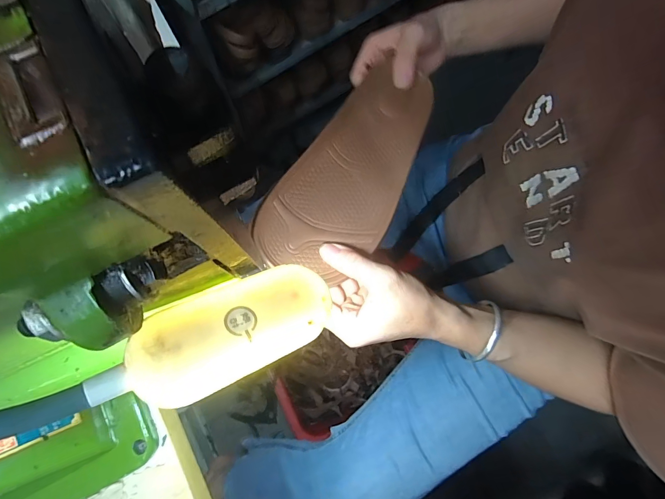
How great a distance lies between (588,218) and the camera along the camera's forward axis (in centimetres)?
24.8

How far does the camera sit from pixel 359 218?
1.043 ft

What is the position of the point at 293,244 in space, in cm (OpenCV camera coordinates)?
(-3.2, -0.4, 28.7)

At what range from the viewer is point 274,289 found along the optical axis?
0.143 meters

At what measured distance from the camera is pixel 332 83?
3.881ft

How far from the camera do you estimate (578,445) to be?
3.349 feet

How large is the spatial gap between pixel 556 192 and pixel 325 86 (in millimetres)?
1018

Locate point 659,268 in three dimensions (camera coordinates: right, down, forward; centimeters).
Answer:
(17.7, 1.0, 20.5)

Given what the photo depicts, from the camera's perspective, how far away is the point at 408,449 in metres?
0.469

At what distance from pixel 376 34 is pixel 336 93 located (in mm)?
947

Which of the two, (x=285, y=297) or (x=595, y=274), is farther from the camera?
(x=595, y=274)

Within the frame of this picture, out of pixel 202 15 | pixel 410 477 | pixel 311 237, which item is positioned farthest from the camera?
pixel 202 15

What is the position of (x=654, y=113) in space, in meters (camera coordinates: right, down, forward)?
(0.175, -0.074, 0.205)

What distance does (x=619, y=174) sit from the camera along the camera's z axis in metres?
0.227

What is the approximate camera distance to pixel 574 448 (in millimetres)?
1019

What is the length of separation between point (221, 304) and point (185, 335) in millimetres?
17

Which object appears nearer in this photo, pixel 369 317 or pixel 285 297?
pixel 285 297

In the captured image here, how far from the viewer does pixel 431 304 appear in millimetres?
290

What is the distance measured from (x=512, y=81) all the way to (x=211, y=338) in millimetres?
516

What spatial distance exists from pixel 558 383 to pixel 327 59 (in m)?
1.001

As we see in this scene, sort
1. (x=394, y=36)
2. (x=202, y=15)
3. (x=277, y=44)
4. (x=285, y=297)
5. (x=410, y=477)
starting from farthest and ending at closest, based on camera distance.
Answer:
(x=277, y=44)
(x=202, y=15)
(x=410, y=477)
(x=394, y=36)
(x=285, y=297)

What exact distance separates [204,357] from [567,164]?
0.277m

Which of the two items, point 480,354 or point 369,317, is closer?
point 369,317
